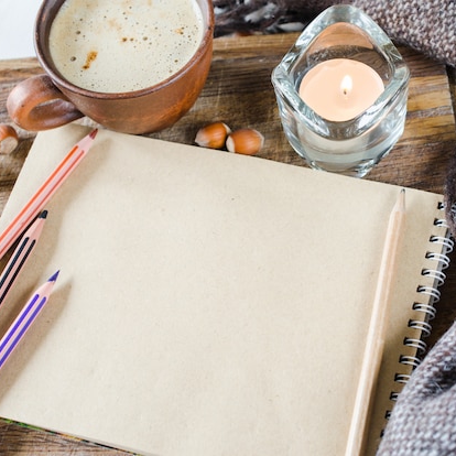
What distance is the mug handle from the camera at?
It's about 50.7 cm away.
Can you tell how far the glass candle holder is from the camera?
Around 51.5 cm.
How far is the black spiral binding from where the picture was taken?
Maybe 49.1 cm.
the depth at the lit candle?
I'd estimate 51.6 cm.
